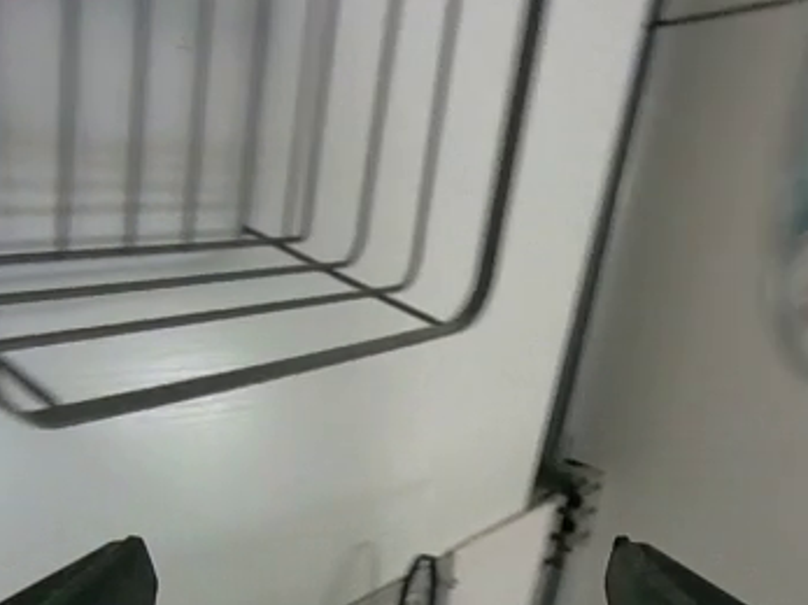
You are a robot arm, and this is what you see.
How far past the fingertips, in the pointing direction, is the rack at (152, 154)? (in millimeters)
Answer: approximately 234mm
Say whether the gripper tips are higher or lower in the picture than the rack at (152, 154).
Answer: lower
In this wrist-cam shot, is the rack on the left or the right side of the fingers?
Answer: left
